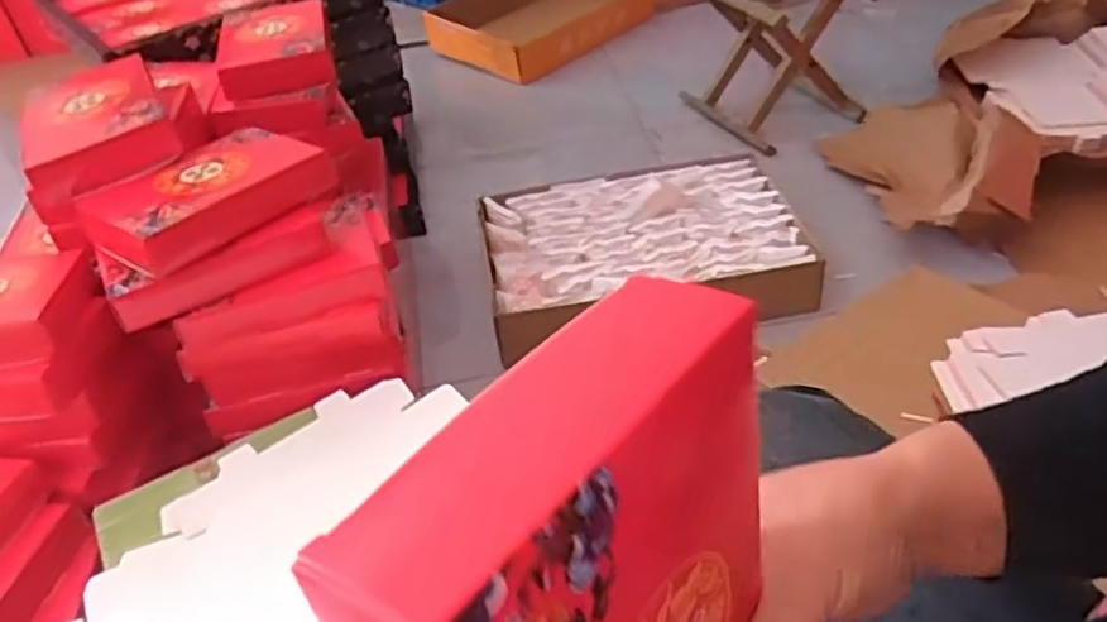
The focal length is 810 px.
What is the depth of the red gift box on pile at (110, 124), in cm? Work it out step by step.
Edges: (22, 164), (164, 104)
True size ≈ 15.5 cm
Size in the image = √((164 − 22)² + (164 − 104)²) = 154 px
Distance from the camera = focal length × true size / size in the image = 810 × 15.5 / 154 = 81.5 cm
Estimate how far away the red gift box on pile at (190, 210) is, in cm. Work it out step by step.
Edges: (93, 245), (325, 150)
True size ≈ 24.0 cm
Size in the image = √((325 − 93)² + (245 − 150)²) = 251 px
Distance from the camera = focal length × true size / size in the image = 810 × 24.0 / 251 = 77.5 cm
